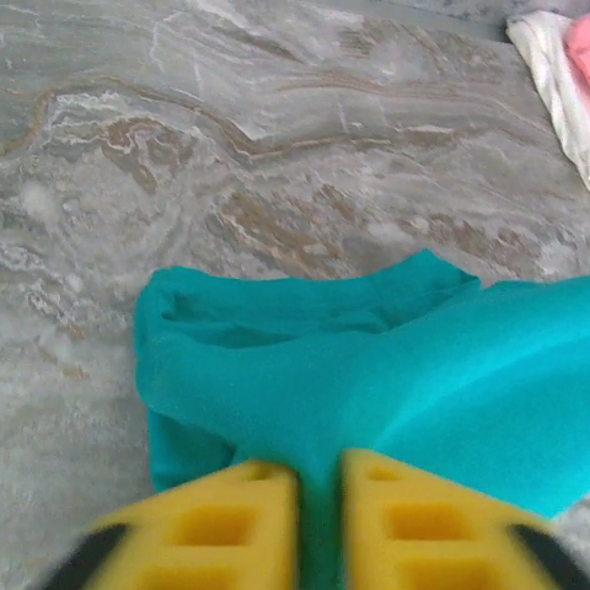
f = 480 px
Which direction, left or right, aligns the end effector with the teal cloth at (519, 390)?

Right

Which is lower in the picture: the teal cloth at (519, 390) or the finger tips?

The finger tips

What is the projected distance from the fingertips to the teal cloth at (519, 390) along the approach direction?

3.8 cm

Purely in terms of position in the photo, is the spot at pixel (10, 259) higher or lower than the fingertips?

Higher

